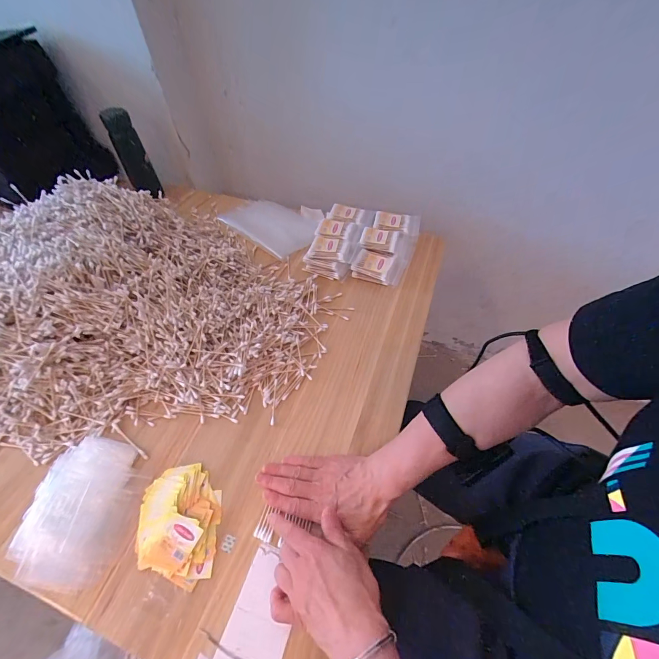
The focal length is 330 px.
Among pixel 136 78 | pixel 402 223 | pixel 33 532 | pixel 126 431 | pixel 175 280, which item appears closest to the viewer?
pixel 33 532

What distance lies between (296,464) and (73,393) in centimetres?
33.3

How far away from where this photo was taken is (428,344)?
107.4 centimetres

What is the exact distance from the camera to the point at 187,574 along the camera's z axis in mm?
371

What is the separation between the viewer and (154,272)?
545mm

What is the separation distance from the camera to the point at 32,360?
0.457m

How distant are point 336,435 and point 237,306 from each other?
270 mm

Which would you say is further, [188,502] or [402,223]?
[402,223]

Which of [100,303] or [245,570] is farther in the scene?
[100,303]

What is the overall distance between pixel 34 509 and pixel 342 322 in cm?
46.7

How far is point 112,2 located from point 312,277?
0.623 metres

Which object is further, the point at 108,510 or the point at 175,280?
the point at 175,280

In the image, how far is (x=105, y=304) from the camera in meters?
0.496

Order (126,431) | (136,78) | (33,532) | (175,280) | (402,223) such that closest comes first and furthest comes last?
(33,532)
(126,431)
(175,280)
(402,223)
(136,78)

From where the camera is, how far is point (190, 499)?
16.28 inches

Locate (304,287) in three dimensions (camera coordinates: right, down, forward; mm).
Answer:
(-47, -78, 619)

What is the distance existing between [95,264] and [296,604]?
52.8 cm

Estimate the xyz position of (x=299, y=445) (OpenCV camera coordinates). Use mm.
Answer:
(-41, 158, 458)

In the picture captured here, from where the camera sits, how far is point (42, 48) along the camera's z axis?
69.4 cm

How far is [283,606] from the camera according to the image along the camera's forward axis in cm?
33.7

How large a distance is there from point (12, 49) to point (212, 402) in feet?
2.654

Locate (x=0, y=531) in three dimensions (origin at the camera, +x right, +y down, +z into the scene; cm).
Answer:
(-39.3, 24.2, 40.0)

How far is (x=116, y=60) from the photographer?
2.284 ft
